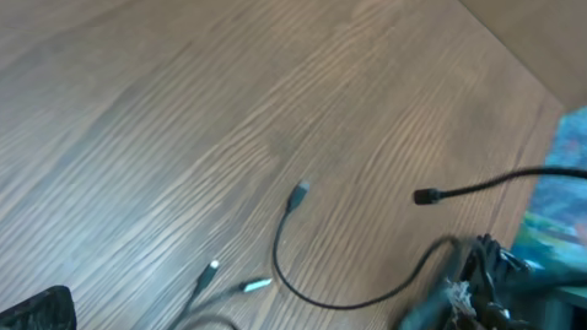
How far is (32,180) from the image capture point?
0.386 metres

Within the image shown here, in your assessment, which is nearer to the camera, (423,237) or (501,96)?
(423,237)

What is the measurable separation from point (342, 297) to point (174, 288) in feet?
0.650

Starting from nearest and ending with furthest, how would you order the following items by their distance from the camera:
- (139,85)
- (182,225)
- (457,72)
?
(182,225) < (139,85) < (457,72)

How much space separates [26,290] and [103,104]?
207mm

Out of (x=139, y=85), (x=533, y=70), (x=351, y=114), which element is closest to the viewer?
(x=139, y=85)

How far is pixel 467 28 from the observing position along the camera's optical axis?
0.770 m

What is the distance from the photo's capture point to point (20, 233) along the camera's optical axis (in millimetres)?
366

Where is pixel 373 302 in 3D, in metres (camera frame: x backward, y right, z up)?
(-0.497, 0.099, -0.170)

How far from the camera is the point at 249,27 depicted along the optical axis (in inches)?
22.14

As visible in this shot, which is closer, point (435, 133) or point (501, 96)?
point (435, 133)

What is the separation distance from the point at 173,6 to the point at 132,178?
0.806 feet

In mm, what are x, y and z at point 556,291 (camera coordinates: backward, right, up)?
(-406, 261, -126)

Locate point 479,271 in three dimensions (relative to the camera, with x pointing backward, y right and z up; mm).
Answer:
(-556, 253, -146)

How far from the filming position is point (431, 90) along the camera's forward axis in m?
0.671

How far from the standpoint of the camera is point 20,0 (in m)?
0.441

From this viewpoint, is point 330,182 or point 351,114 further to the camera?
point 351,114

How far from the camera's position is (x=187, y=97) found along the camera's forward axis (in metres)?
0.486

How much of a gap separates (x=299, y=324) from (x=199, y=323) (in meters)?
0.113

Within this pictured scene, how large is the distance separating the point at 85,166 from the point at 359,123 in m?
0.365

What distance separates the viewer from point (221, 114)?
49.8cm

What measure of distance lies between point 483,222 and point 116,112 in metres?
0.539

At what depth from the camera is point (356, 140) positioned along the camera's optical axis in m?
0.571
